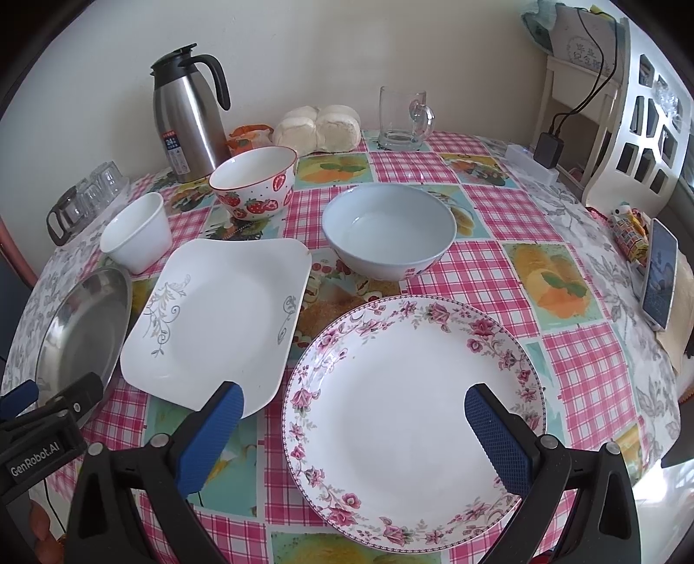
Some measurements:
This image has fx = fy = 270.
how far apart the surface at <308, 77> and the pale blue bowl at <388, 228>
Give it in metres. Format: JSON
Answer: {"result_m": 0.451}
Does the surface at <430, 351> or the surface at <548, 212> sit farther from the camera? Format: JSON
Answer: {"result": "surface at <548, 212>"}
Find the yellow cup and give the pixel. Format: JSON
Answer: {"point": null}
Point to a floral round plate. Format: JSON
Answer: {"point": [412, 408]}
